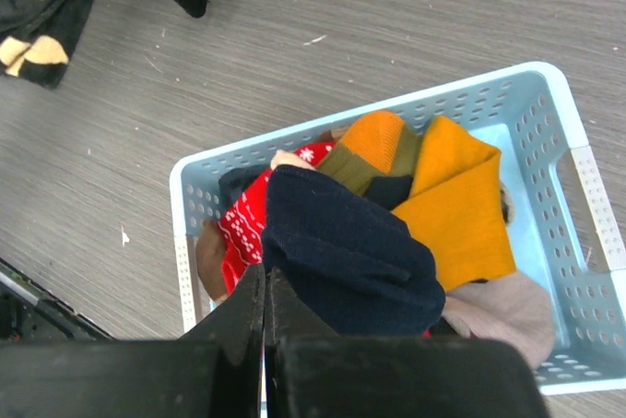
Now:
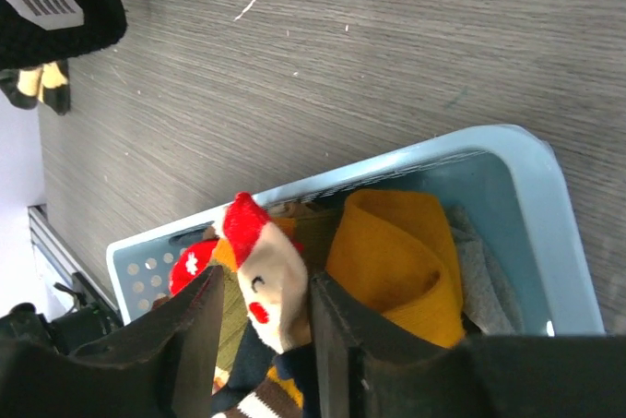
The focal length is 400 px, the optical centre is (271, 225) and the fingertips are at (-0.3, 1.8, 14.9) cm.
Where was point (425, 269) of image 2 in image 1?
[486, 150]
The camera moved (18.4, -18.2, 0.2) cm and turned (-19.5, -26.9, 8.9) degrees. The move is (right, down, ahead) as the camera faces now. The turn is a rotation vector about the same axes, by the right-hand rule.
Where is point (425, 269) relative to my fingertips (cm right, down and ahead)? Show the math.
In image 1: (486, 150)
Lens distortion: small
With the camera's turn undone = (486, 150) rotated by (19.5, 26.9, -8.9) degrees = (908, -201)
Disparity in x = 908 - 425 = 483 px
Pixels from centre = 908 - 271 = 637 px
Depth = (focal length · move right - pixels from centre · move ahead) / disparity = (400 · 18.4 - 637 · 0.2) / 483 = (7360 - 127.4) / 483 = 7232.6 / 483 = 15.0 cm
Right of the camera = (x - centre x) · depth / focal length = (425 - 271) · 15.0 / 400 = 5.8 cm
Down from the camera = (y - centre y) · depth / focal length = (269 - 225) · 15.0 / 400 = 1.6 cm
From the fingertips = (right, down, depth) - fingertips = (5.8, 1.6, 15.0) - (-0.3, 1.8, 14.9) = (6.1, -0.2, 0.1) cm
Is that point where the fingertips would close? no
